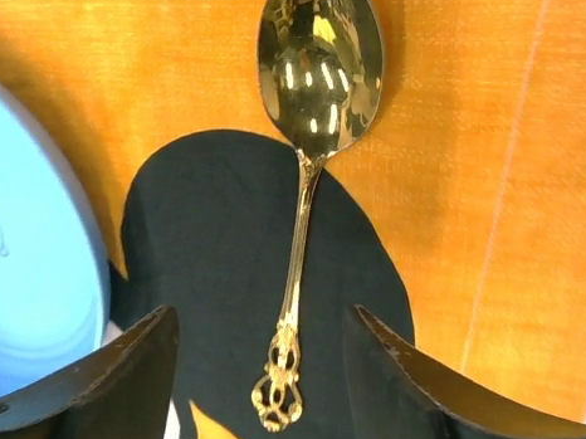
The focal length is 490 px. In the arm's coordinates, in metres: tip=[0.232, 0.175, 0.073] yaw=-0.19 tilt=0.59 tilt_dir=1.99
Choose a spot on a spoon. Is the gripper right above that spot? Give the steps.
Spoon: pixel (302, 211)
Where the gripper would land: (309, 248)
Offset right in the image ≈ -0.003 m
Offset up in the image ≈ 0.015 m
Image right, in the arm's axes = (cos(yaw), sin(yaw)) = (cos(-0.19), sin(-0.19)) = (0.982, -0.189)
Image up, in the arm's axes = (-sin(yaw), cos(yaw)) = (0.189, 0.982)
Move = offset right × image right + offset up × image up = -0.003 × (0.982, -0.189) + 0.015 × (0.189, 0.982) = (0.000, 0.015) m
Target = tip + move = (0.232, 0.175) + (0.000, 0.015) = (0.232, 0.190) m
Distance to move = √(0.000² + 0.015²) = 0.015 m
Lined up (within 0.02 m)? 0.015 < 0.02, so yes
